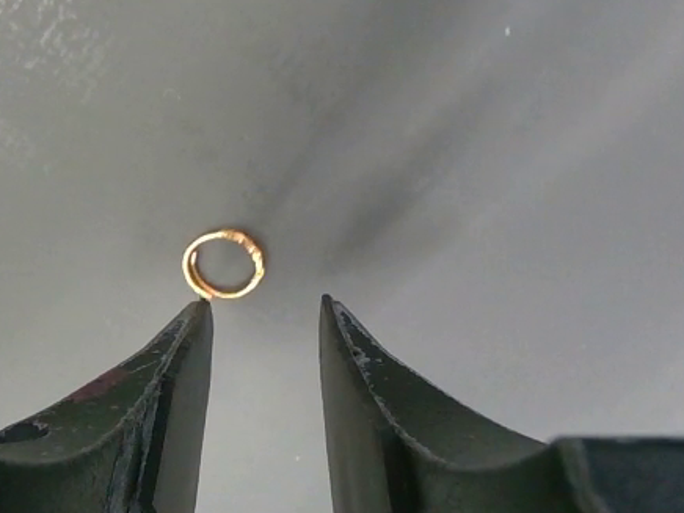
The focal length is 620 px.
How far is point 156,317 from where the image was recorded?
16.4 centimetres

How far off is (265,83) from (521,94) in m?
0.059

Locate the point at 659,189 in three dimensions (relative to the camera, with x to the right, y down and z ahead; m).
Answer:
(0.080, -0.017, 0.162)

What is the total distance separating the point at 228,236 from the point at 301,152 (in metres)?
0.028

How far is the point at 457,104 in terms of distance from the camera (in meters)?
0.143

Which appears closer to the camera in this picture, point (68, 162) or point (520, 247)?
point (68, 162)

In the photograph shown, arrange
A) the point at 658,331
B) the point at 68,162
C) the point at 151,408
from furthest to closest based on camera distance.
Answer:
1. the point at 658,331
2. the point at 68,162
3. the point at 151,408

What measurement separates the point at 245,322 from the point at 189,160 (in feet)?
0.162

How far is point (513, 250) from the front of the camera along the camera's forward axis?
166 mm

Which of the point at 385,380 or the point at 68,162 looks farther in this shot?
the point at 68,162

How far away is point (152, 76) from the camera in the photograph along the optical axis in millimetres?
130

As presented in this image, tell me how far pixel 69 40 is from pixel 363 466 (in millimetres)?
104

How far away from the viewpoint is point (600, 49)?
0.462 ft

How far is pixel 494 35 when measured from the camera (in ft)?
0.446

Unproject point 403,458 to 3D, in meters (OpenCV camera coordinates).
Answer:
(0.006, 0.021, 0.066)

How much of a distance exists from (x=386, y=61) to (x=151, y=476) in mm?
98

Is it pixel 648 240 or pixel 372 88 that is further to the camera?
pixel 648 240

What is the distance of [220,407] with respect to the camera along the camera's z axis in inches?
7.24

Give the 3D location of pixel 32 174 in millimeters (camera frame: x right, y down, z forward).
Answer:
(-74, -19, 139)

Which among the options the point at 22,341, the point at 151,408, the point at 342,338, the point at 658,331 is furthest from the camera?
the point at 658,331

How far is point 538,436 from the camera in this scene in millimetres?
206

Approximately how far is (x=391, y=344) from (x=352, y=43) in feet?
0.281

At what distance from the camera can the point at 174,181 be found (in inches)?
5.67
